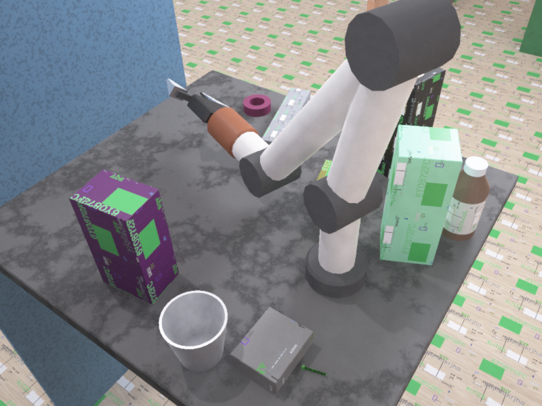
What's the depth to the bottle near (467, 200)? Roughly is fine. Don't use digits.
seventy-three centimetres
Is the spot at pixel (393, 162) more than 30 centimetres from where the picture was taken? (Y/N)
Y
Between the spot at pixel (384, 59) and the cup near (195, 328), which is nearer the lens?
the spot at pixel (384, 59)
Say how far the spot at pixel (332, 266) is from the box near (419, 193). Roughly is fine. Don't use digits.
fifteen centimetres
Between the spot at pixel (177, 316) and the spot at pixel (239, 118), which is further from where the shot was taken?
the spot at pixel (239, 118)
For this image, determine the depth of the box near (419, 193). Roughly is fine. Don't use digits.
sixty-six centimetres
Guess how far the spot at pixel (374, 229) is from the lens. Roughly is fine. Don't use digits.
eighty-one centimetres
